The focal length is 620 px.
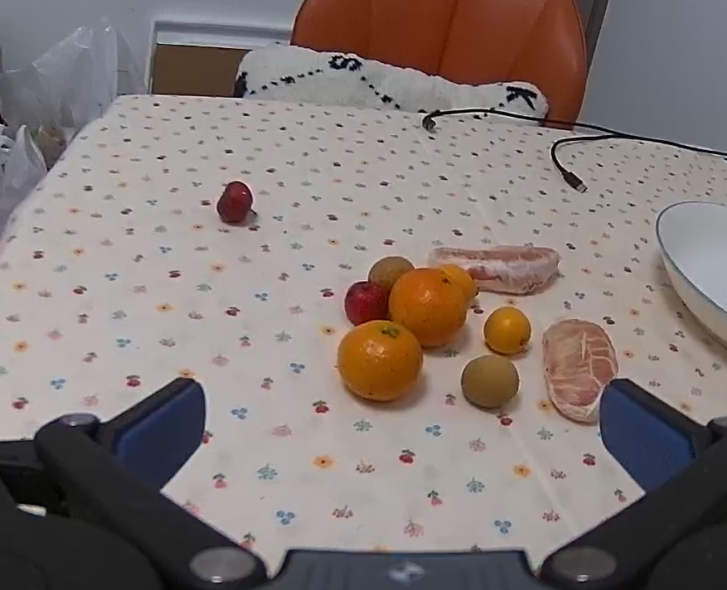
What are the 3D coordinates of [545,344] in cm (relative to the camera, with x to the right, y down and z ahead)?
(10.0, 2.8, 33.3)

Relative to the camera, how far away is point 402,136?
56.1 cm

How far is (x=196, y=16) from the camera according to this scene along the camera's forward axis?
5.244ft

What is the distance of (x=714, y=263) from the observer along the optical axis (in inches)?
16.97

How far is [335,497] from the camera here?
24.3cm

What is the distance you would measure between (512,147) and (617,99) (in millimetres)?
1320

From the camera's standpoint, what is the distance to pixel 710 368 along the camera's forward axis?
0.338 metres

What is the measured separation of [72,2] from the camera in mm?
1502

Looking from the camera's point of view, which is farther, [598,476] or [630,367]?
[630,367]

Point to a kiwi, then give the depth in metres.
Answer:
[489, 380], 0.286 metres

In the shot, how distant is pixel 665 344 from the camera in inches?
13.93

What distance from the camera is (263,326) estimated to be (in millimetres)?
320

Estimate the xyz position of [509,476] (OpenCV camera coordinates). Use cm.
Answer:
(6.4, 8.2, 26.2)

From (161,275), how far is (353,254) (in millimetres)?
120

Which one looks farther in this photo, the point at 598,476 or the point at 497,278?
the point at 497,278

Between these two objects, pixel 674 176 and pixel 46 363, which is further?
pixel 674 176

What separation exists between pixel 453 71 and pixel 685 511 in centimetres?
98.6

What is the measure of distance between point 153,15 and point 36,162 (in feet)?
1.897
